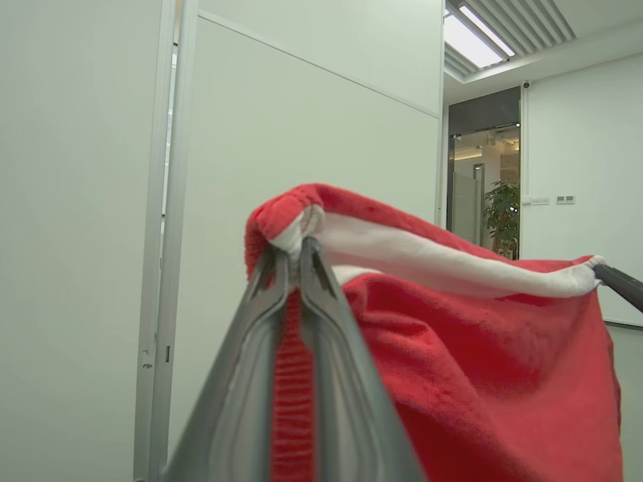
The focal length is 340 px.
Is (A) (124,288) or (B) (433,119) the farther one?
(B) (433,119)

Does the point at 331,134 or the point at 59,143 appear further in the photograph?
the point at 331,134

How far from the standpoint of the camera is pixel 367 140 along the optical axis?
3.706 feet

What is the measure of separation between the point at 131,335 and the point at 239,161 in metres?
0.451

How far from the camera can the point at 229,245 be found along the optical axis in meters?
0.788

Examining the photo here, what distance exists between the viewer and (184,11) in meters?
0.660

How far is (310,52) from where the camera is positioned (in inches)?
36.16

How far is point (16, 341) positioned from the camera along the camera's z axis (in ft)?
1.632

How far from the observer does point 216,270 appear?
2.520ft

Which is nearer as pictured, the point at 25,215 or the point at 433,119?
the point at 25,215

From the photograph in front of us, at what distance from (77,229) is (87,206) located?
45 mm

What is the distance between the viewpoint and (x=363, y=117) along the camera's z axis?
1.107 m

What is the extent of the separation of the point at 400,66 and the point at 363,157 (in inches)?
12.93

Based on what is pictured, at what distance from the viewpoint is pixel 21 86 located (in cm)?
47.6

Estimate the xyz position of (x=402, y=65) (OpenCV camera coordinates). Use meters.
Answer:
(0.267, -0.584, 1.132)

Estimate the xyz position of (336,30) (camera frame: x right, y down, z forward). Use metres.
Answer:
(0.044, -0.626, 0.983)

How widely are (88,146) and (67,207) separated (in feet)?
0.386
